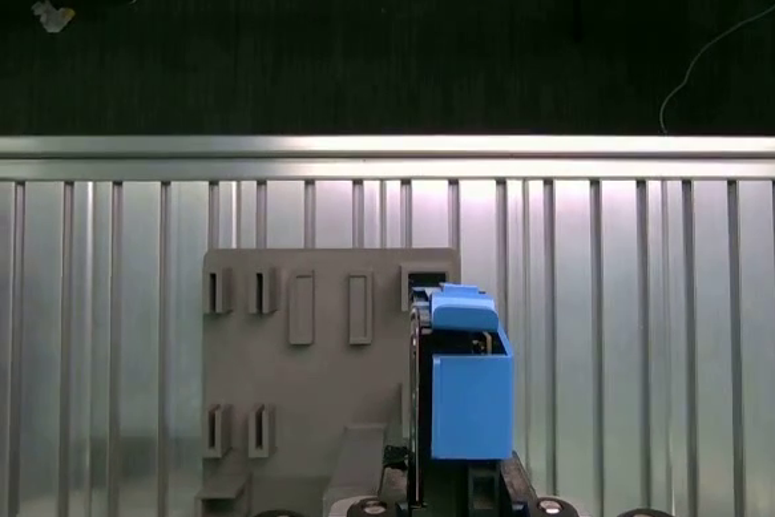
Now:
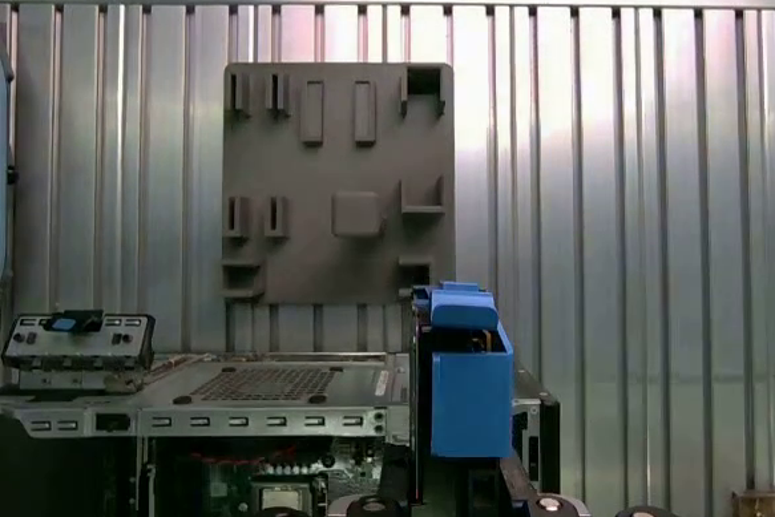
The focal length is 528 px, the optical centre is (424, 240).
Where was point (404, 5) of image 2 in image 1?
[405, 180]
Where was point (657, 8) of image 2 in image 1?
[686, 179]
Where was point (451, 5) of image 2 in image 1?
[457, 179]
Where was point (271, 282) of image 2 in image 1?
[258, 497]
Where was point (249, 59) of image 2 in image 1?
[231, 243]
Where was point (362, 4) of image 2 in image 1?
[357, 179]
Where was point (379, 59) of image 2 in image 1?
[376, 244]
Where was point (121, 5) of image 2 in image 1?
[89, 182]
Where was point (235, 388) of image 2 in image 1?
out of view
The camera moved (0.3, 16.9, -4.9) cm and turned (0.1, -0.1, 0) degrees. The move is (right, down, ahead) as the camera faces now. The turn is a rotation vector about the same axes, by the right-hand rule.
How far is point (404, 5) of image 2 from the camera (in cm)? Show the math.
Same point in image 1: (405, 180)
Lens distortion: small
Without the rotation = (405, 180) rotated by (-0.1, 0.1, 0) degrees = (406, 181)
Disparity in y = 181 - 5 = 176 px
Pixels from centre = 181 - 240 = -59 px
Depth = (focal length * move down - pixels from centre * move ahead) / disparity = (528 * 16.9 - (-59) * (-4.9)) / 176 = (8923.2 - 289.1) / 176 = 8634.1 / 176 = 49.1 cm
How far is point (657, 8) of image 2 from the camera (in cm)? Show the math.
Same point in image 1: (686, 179)
Lens distortion: small
Without the rotation = (686, 179) rotated by (-0.1, 0.1, 0) degrees = (687, 180)
Disparity in y = 180 - 8 = 172 px
Pixels from centre = 180 - 240 = -60 px
Depth = (focal length * move down - pixels from centre * move ahead) / disparity = (528 * 16.9 - (-60) * (-4.9)) / 172 = (8923.2 - 294) / 172 = 8629.2 / 172 = 50.2 cm
